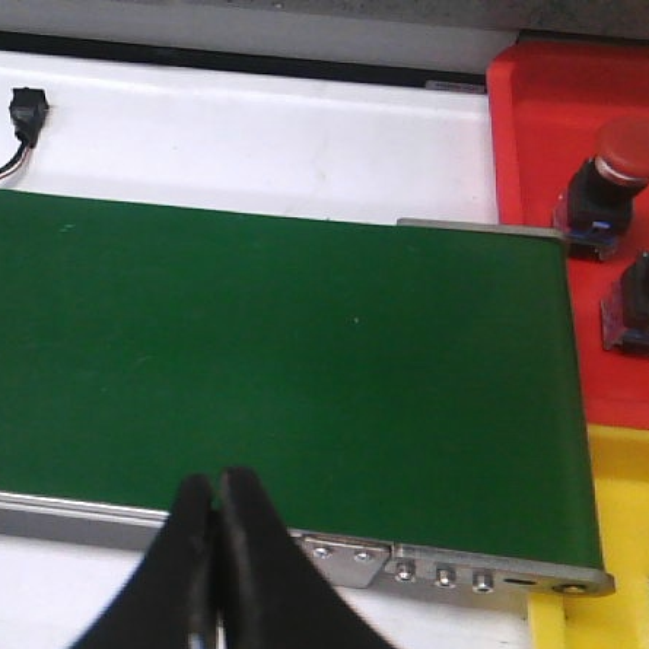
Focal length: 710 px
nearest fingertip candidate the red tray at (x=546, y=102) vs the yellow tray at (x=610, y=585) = the yellow tray
